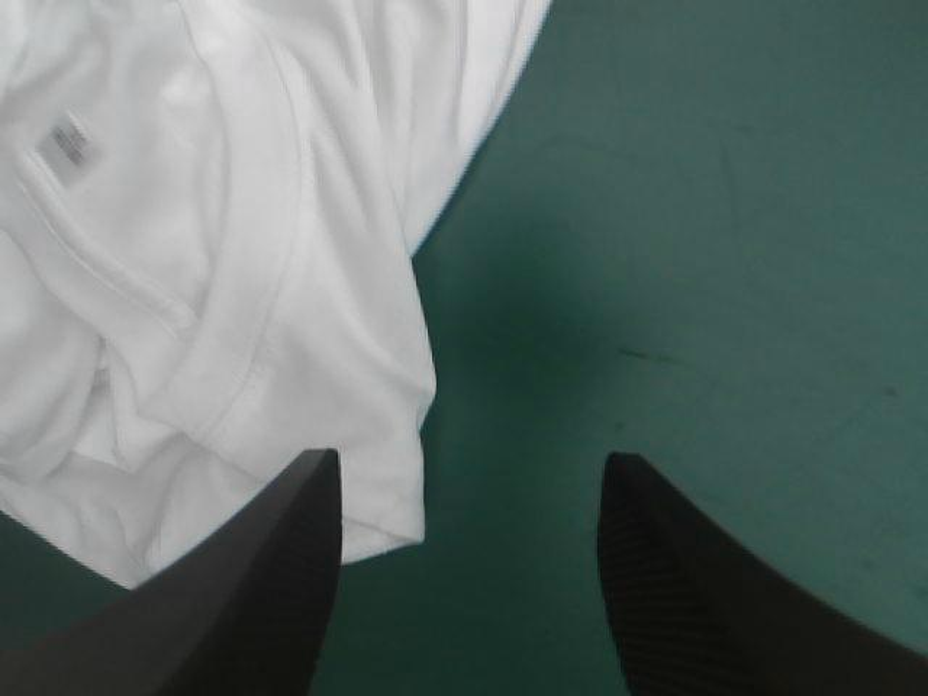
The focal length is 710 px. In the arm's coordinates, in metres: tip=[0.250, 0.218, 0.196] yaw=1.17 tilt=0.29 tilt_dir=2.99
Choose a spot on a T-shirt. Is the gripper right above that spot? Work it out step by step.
T-shirt: at (219, 261)
Spot straight below the gripper: (491, 383)
Gap right in the picture ≈ -0.080 m
Gap up in the picture ≈ 0.039 m
Picture right, in the arm's axes = (cos(yaw), sin(yaw)) = (cos(1.17), sin(1.17)) = (0.390, 0.921)
Picture up, in the arm's axes = (-sin(yaw), cos(yaw)) = (-0.921, 0.390)
Move = gap right × picture right + gap up × picture up = -0.080 × (0.390, 0.921) + 0.039 × (-0.921, 0.390) = (-0.067, -0.058) m
Target = tip + move = (0.250, 0.218) + (-0.067, -0.058) = (0.183, 0.160) m
Distance to move = √((-0.067)² + (-0.058)²) = 0.089 m
Lined up (within 0.02 m)? 0.089 ≥ 0.02, so no
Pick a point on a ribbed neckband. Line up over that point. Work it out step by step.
Ribbed neckband: at (253, 312)
Spot straight below the gripper: (491, 383)
Gap right in the picture ≈ -0.071 m
Gap up in the picture ≈ 0.024 m
Picture right, in the arm's axes = (cos(yaw), sin(yaw)) = (cos(1.17), sin(1.17)) = (0.390, 0.921)
Picture up, in the arm's axes = (-sin(yaw), cos(yaw)) = (-0.921, 0.390)
Move = gap right × picture right + gap up × picture up = -0.071 × (0.390, 0.921) + 0.024 × (-0.921, 0.390) = (-0.050, -0.056) m
Target = tip + move = (0.250, 0.218) + (-0.050, -0.056) = (0.200, 0.162) m
Distance to move = √((-0.050)² + (-0.056)²) = 0.075 m
Lined up to begin with (within 0.02 m)? 0.075 ≥ 0.02, so no
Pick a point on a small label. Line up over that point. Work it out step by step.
Small label: at (65, 145)
Spot straight below the gripper: (491, 383)
Gap right in the picture ≈ -0.113 m
Gap up in the picture ≈ 0.069 m
Picture right, in the arm's axes = (cos(yaw), sin(yaw)) = (cos(1.17), sin(1.17)) = (0.390, 0.921)
Picture up, in the arm's axes = (-sin(yaw), cos(yaw)) = (-0.921, 0.390)
Move = gap right × picture right + gap up × picture up = -0.113 × (0.390, 0.921) + 0.069 × (-0.921, 0.390) = (-0.108, -0.077) m
Target = tip + move = (0.250, 0.218) + (-0.108, -0.077) = (0.142, 0.141) m
Distance to move = √((-0.108)² + (-0.077)²) = 0.133 m
Lined up to begin with (within 0.02 m)? 0.133 ≥ 0.02, so no
